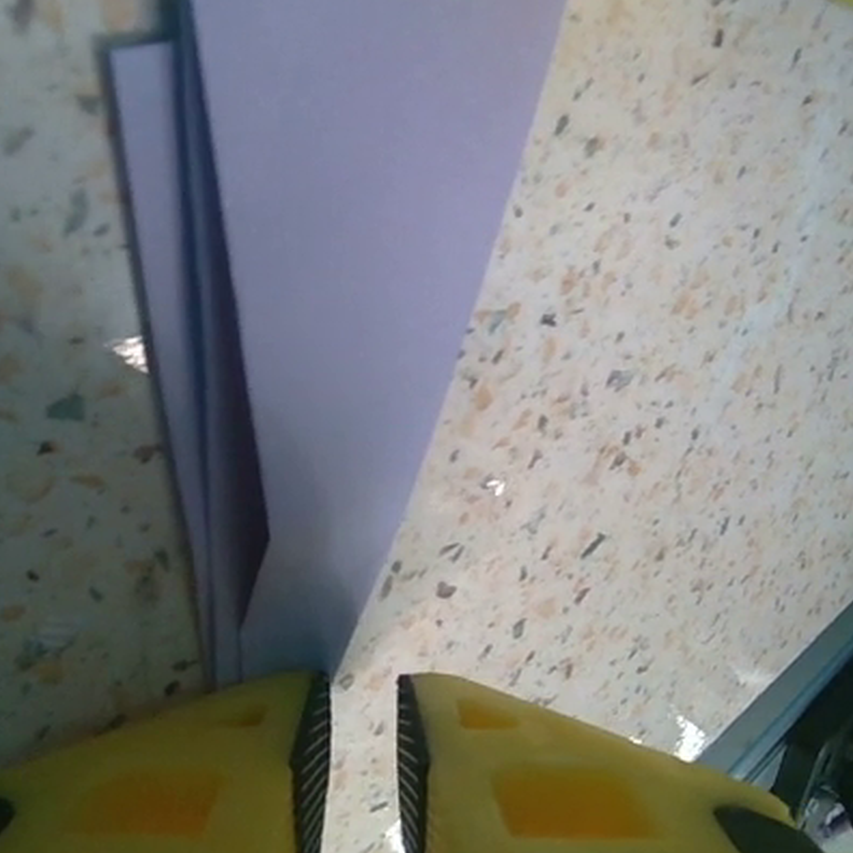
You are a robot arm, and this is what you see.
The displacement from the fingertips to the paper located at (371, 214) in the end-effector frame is 0.0 inches right, 2.1 inches up and 0.3 inches forward.
